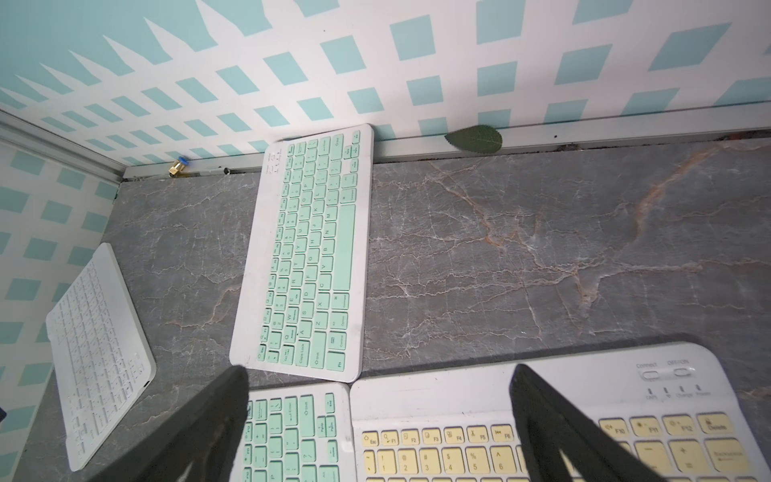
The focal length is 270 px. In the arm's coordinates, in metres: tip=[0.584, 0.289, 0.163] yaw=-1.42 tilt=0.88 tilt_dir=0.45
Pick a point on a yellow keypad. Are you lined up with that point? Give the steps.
Yellow keypad: pixel (458, 431)
Where the gripper would land if lowered vertically: (439, 363)
Offset right in the picture: about 0.011 m
Offset up in the picture: about -0.042 m
Picture right, in the arm's axes = (cos(yaw), sin(yaw)) = (cos(-1.42), sin(-1.42)) = (0.150, -0.989)
Picture up, in the arm's axes = (-sin(yaw), cos(yaw)) = (0.989, 0.150)
Move = offset right * picture right + offset up * picture up = 0.011 * (0.150, -0.989) + (-0.042) * (0.989, 0.150) = (-0.040, -0.017) m
New position = tip + move = (0.584, 0.289) + (-0.040, -0.017) = (0.544, 0.272) m
Distance to move = sqrt((-0.040)^2 + (-0.017)^2) = 0.043 m
Lined up (within 0.02 m)? 0.043 >= 0.02, so no
